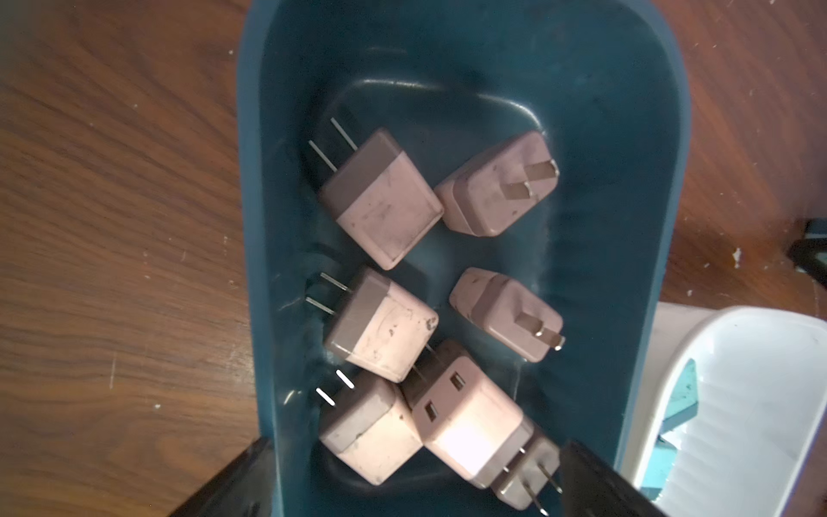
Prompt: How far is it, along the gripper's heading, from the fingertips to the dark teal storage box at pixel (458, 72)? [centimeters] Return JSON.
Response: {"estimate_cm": 10.2}

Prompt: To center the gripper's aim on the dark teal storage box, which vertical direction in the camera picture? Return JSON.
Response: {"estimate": "up"}

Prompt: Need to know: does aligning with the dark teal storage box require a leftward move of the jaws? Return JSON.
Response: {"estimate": false}

